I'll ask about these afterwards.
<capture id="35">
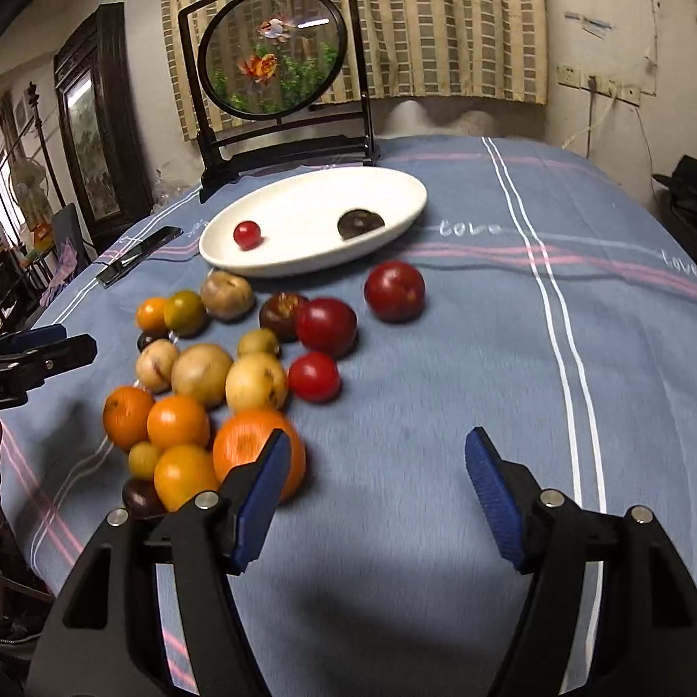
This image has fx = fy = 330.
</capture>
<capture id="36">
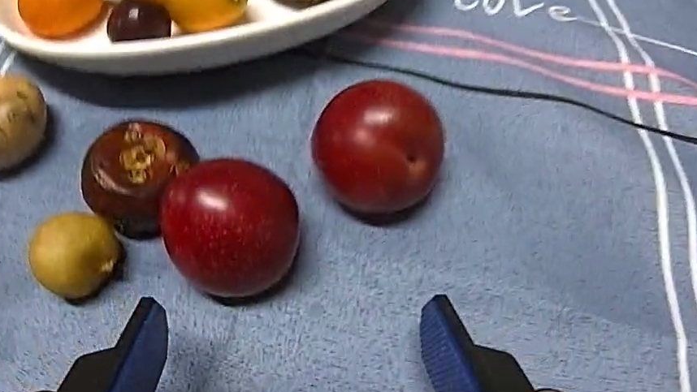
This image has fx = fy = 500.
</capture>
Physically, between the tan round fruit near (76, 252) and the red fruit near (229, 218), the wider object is the red fruit.
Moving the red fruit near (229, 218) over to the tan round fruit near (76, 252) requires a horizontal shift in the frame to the left.
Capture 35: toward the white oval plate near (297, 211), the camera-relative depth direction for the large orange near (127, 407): farther
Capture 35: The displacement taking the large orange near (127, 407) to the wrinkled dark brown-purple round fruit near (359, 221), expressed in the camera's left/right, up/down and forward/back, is 139 millimeters right, 154 millimeters up and 128 millimeters forward.
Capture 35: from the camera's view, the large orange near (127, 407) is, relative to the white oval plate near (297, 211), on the left.
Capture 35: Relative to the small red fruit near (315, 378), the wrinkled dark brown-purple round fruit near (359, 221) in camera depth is farther.
